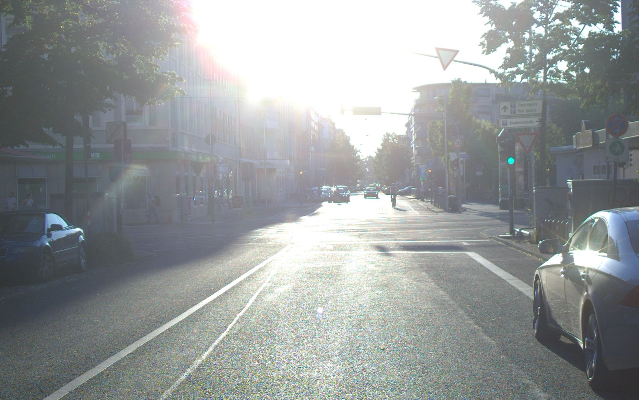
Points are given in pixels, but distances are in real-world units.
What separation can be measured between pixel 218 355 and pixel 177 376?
117cm

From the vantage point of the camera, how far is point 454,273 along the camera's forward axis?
20566mm

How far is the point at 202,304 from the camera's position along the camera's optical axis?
15.5m

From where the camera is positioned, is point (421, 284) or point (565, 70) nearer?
point (421, 284)

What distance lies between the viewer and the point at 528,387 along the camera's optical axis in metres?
8.76

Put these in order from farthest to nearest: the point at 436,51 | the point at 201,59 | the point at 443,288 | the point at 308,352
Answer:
the point at 201,59
the point at 436,51
the point at 443,288
the point at 308,352

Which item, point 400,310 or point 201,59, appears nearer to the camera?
point 400,310

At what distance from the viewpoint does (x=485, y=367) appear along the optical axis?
32.4 ft

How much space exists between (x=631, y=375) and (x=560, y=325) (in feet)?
9.34

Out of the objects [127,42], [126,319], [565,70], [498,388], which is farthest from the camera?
[565,70]

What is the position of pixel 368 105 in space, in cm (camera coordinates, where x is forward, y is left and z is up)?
(6350, -283, 498)

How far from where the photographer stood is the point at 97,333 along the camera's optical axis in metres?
12.4

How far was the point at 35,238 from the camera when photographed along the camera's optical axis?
68.5ft

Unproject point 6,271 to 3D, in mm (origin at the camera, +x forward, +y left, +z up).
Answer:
(20580, 5613, -1353)

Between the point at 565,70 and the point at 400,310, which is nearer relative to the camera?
the point at 400,310

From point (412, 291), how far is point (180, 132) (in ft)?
142

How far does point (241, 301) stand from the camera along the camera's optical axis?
16.0m

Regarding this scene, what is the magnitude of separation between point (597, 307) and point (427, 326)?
3.98 m

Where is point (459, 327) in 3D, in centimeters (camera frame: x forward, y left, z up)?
(1263, -157, -144)

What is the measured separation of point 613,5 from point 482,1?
3.94 meters

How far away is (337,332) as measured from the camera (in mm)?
12109

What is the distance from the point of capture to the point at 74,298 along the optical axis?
56.5 feet

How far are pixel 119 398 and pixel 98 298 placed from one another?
9057mm
